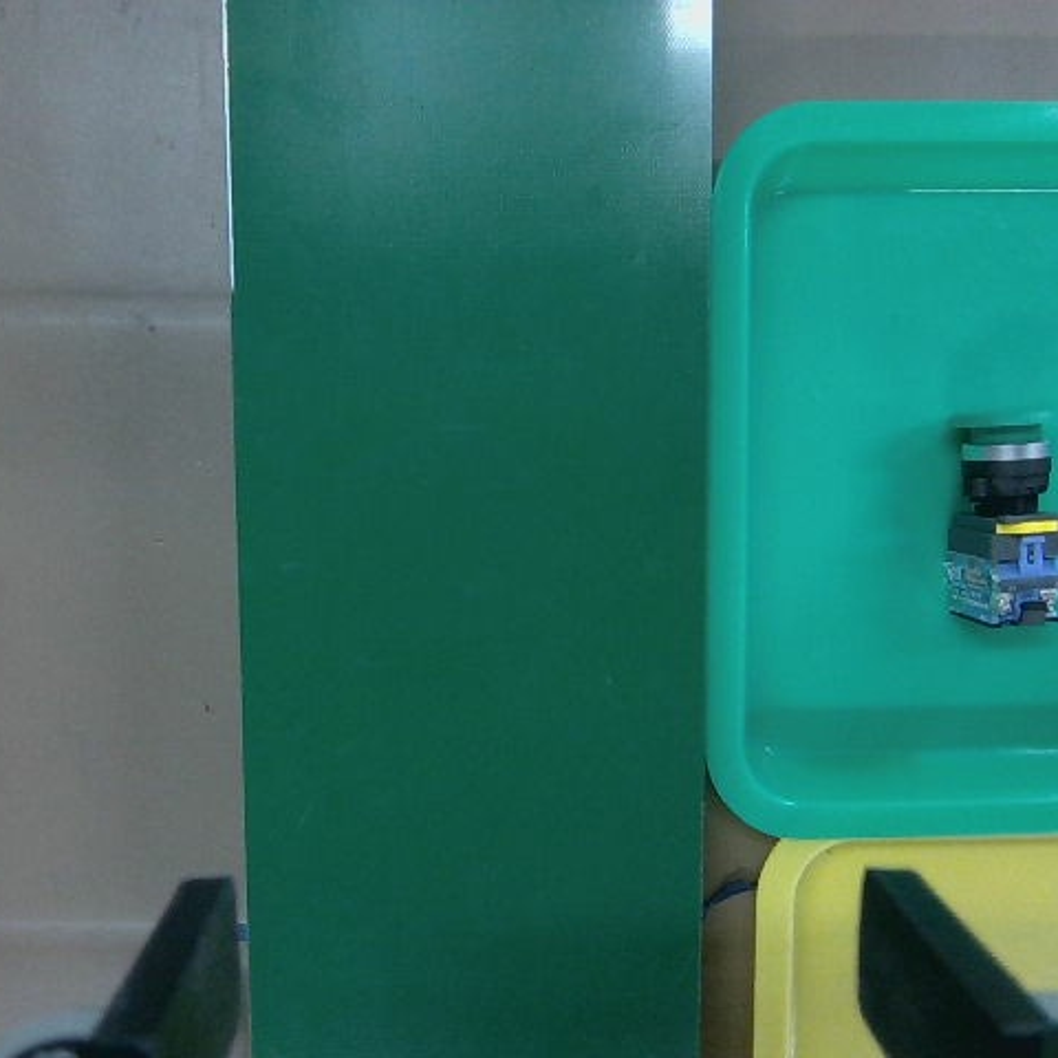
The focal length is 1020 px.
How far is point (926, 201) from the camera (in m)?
0.384
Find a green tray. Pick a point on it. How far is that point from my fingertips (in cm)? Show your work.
Where the fingertips would meet: pixel (544, 905), depth ~ 16.0 cm
Green tray: pixel (931, 265), depth ~ 38.7 cm
Forward = object depth - fingertip depth = 38.7 - 16.0 = 22.7 cm
Right of the fingertips ~ 16.2 cm
Down from the fingertips ~ -15.8 cm
Straight-line distance = sqrt(forward**2 + right**2 + down**2) = sqrt(22.7**2 + 16.2**2 + (-15.8)**2) = 32.1 cm
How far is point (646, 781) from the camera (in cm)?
33.1
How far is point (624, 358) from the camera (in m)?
0.317
